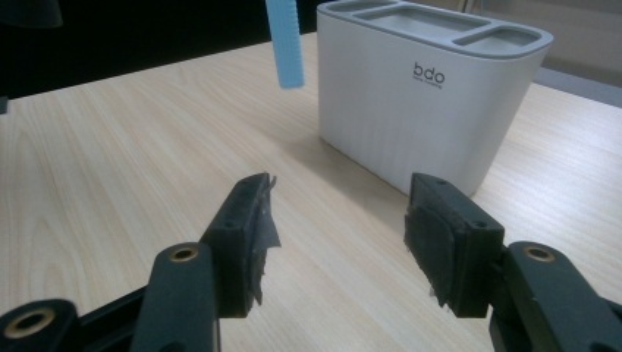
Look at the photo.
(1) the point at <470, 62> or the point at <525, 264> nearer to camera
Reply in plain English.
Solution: It looks like the point at <525, 264> is nearer.
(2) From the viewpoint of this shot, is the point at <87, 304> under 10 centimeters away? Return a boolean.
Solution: false
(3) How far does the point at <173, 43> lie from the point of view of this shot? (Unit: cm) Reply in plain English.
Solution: Estimated at 59.0 centimeters.
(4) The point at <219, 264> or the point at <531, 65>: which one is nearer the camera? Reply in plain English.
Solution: The point at <219, 264> is closer to the camera.
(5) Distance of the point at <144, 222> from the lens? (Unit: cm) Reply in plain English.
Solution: It's 21.6 centimeters away.
